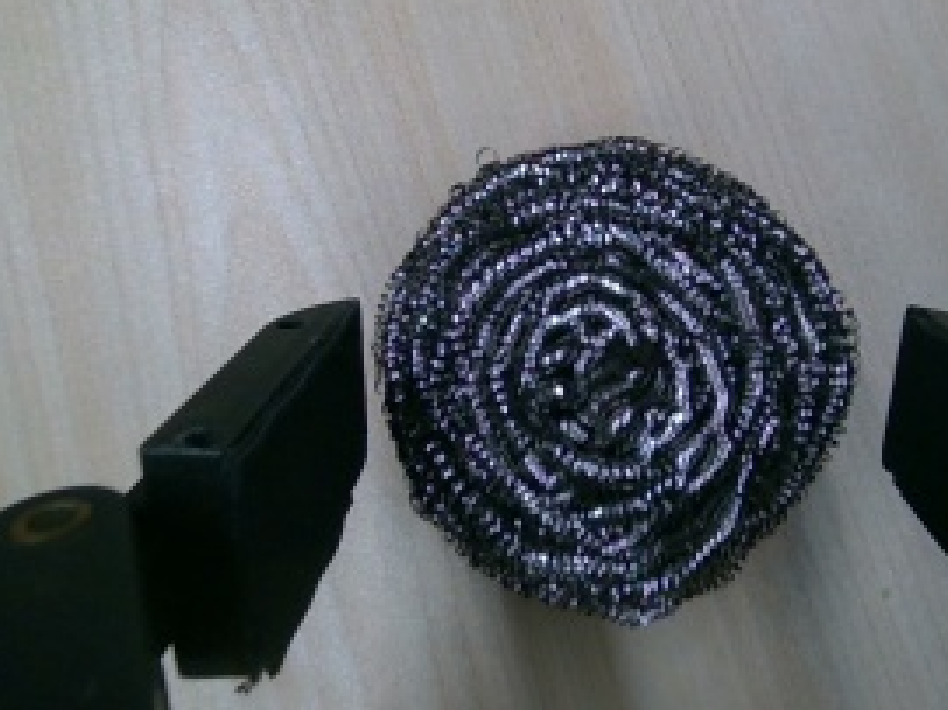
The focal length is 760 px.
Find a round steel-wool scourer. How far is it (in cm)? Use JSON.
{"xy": [617, 327], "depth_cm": 8.7}
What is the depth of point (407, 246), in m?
0.13
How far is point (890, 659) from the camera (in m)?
0.12
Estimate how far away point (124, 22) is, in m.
0.13
